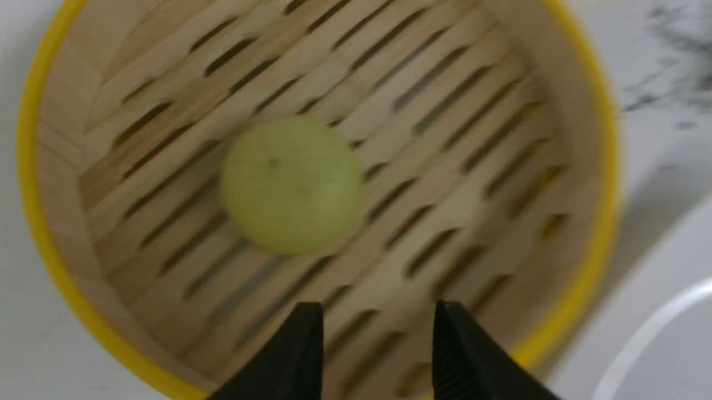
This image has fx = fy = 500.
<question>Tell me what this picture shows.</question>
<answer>A blurry close-up looks down on a tan slatted basket with a yellow rim holding a rounded yellow-green item, with dark gripper fingers at the bottom edge and part of a white object on the right.</answer>
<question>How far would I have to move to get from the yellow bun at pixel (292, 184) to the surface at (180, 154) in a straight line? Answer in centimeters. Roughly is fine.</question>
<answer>about 7 cm</answer>
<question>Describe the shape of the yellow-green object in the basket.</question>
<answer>It is roundish, like a slightly uneven disc or ball.</answer>
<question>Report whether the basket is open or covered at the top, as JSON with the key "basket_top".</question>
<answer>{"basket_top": "open"}</answer>
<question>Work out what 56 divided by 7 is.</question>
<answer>56 divided by 7 is 8.</answer>
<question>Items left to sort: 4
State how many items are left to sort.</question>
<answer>There are 4 items left to sort.</answer>
